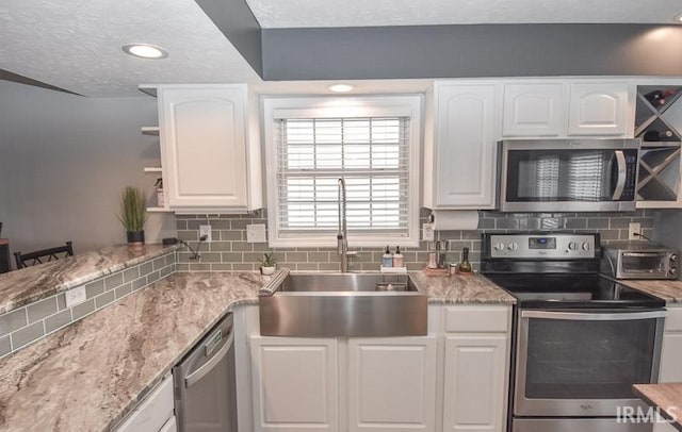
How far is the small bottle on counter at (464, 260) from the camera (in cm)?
219.7
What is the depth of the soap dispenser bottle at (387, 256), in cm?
220.1
